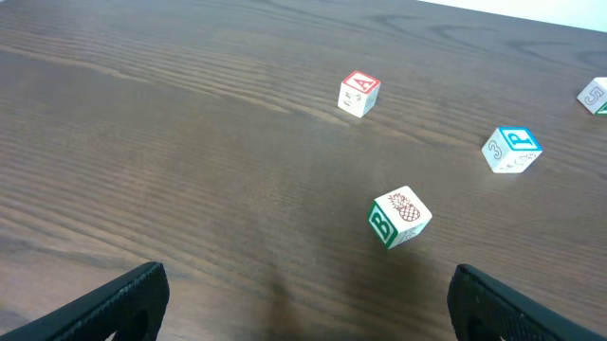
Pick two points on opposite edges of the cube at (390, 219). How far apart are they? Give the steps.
True size ≈ 3.9 cm
Edges: (375, 230), (420, 200)
Apparent size = √((420 - 375)² + (230 - 200)²) = 54 px
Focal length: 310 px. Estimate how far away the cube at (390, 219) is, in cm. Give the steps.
Depth = focal length × true size / apparent size = 310 × 3.9 / 54 = 22.4 cm
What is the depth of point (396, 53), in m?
0.402
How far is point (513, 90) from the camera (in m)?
0.368
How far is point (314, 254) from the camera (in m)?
0.222
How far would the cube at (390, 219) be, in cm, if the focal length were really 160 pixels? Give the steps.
Depth = focal length × true size / apparent size = 160 × 3.9 / 54 = 11.6 cm
